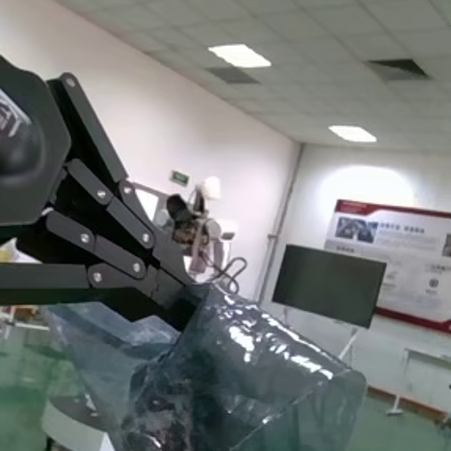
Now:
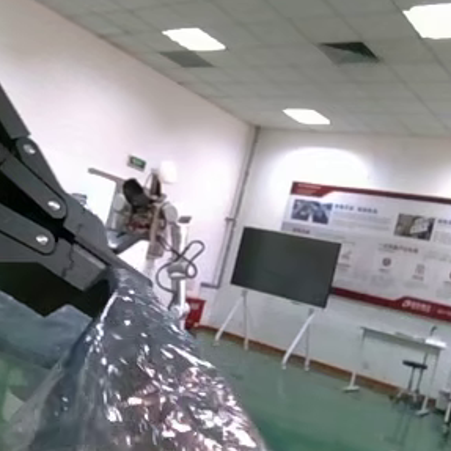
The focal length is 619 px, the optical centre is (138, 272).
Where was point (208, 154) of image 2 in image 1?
[251, 171]
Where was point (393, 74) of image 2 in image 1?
[444, 92]
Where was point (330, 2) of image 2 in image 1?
[379, 19]
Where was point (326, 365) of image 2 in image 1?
[368, 387]
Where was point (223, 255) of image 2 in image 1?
[265, 272]
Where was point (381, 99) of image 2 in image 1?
[430, 117]
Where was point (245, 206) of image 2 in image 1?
[288, 223]
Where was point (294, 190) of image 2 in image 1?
[339, 208]
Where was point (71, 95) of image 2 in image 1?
[116, 110]
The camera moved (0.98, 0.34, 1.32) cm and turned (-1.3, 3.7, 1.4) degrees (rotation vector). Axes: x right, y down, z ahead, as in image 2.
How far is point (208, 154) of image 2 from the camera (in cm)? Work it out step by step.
Match in image 1: (251, 171)
Lens distortion: small
Without the rotation = (251, 171) rotated by (1.3, -3.7, -1.4) degrees = (208, 155)
Shift in y = 155 - 154 = 1 px, too small to triangulate
Depth by eye ≈ 1025.3 cm
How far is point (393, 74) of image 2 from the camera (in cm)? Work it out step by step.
Match in image 1: (444, 92)
Lens distortion: small
Without the rotation = (444, 92) rotated by (1.3, -3.7, -1.4) degrees = (393, 75)
Shift in y = 75 - 74 = 1 px, too small to triangulate
Depth by eye ≈ 719.0 cm
